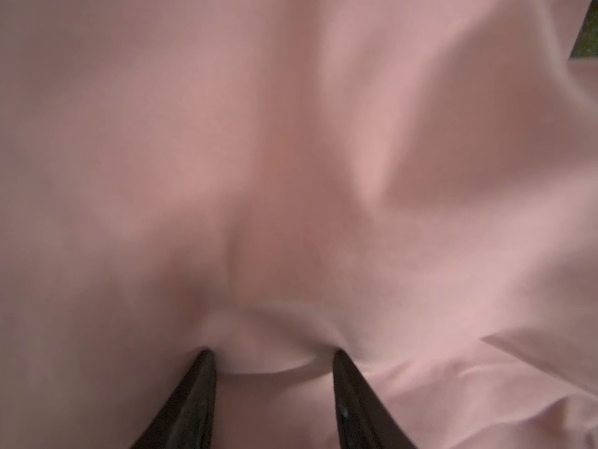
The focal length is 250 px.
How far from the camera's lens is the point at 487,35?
6.7cm

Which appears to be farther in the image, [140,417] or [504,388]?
[504,388]

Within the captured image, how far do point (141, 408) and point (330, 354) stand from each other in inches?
2.73

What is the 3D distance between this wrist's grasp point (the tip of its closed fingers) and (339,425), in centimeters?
2.7

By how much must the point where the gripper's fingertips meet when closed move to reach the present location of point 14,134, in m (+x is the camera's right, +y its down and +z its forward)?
(-0.072, -0.075, -0.029)

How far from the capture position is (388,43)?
6.4 cm

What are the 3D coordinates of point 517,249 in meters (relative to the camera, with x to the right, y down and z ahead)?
(0.061, 0.007, 0.077)

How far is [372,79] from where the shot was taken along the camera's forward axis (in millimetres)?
65

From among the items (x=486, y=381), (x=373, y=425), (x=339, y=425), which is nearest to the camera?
(x=373, y=425)

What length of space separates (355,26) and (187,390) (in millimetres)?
103

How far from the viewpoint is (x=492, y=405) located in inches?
4.40

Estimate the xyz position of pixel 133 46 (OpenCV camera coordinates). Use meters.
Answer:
(-0.050, -0.050, 0.071)

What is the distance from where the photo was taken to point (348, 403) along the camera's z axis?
76 millimetres

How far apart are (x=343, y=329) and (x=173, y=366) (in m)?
0.062

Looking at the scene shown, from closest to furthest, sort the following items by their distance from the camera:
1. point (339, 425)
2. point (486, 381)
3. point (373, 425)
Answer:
point (373, 425) → point (339, 425) → point (486, 381)

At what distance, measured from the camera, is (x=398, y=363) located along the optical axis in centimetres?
10.5

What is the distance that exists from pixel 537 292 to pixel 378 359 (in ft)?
0.183

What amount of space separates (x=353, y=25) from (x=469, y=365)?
12.4 centimetres

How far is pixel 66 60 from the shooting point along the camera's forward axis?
0.222 feet

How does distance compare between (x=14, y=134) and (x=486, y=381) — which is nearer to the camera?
(x=14, y=134)

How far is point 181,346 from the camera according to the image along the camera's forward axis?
8.5cm

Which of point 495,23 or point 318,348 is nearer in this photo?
point 495,23

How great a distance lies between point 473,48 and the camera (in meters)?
0.067

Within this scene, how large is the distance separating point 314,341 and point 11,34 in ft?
0.425

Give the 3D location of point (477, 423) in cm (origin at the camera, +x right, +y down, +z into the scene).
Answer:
(7.5, 7.9, 11.4)

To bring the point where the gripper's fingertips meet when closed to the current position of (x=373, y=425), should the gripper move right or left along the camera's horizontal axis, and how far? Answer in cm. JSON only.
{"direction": "right", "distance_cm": 2.7}
